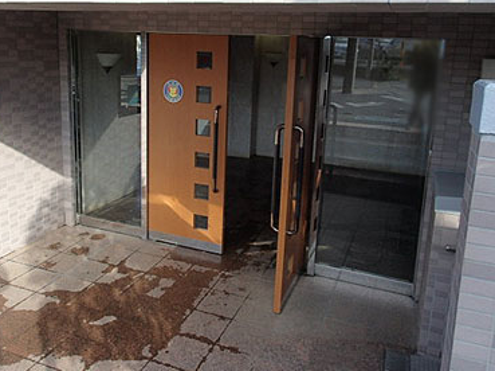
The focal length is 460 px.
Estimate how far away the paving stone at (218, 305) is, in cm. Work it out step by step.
Edges: (198, 305), (242, 304)
Physical span ≈ 33.8 cm
Span in the image = √((242 - 198)² + (305 - 304)²) = 44 px
Depth = focal length · physical span / span in the image = 460 · 33.8 / 44 = 353.4 cm
